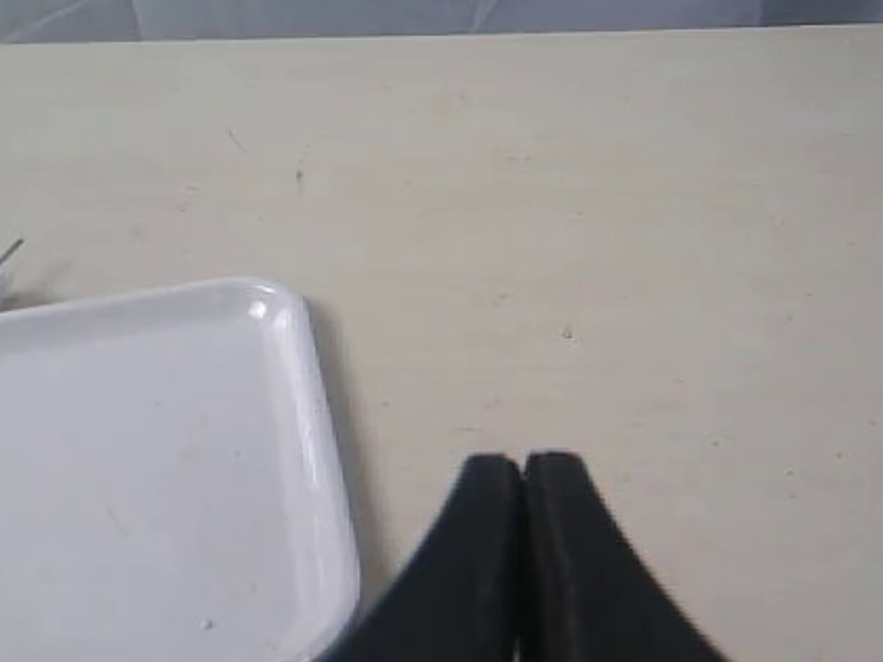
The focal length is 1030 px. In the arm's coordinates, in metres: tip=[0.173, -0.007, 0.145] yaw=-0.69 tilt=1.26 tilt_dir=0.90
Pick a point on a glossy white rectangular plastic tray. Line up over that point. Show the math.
Glossy white rectangular plastic tray: pixel (108, 539)
Spot straight below the gripper: below the picture
Error right in the picture ≈ -0.133 m
Error up in the picture ≈ 0.127 m
Picture right, in the arm's axes = (cos(yaw), sin(yaw)) = (cos(-0.69), sin(-0.69)) = (0.771, -0.637)
Picture up, in the arm's axes = (-sin(yaw), cos(yaw)) = (0.637, 0.771)
Move = error right * picture right + error up * picture up = -0.133 * (0.771, -0.637) + 0.127 * (0.637, 0.771) = (-0.022, 0.183) m
New position = tip + move = (0.173, -0.007) + (-0.022, 0.183) = (0.151, 0.176) m
Length of the move = sqrt((-0.022)^2 + 0.183^2) = 0.184 m
Lined up to begin with (within 0.02 m)? 0.184 >= 0.02, so no
